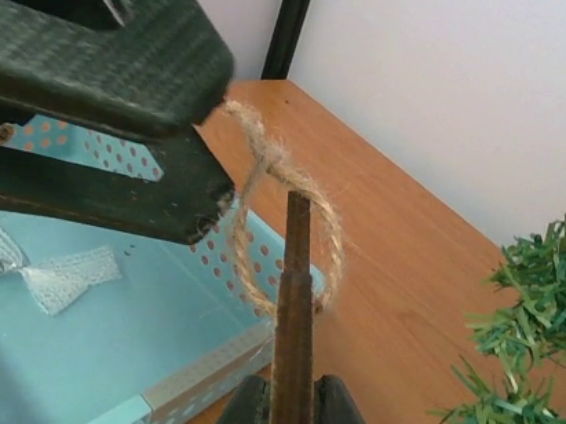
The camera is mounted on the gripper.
Give me the depth of the spot at (68,237).
Answer: about 41.2 centimeters
Find the depth of the spot at (294,315).
Answer: about 8.6 centimeters
Work out how much farther the spot at (547,253) lies from the camera than the spot at (207,58) does.
Answer: about 12.7 centimeters
Which sits closer to the camera, the spot at (139,21) or the spot at (210,207), in this frame?
Answer: the spot at (139,21)
What's the depth to the spot at (91,81)?
Answer: about 6.7 centimeters
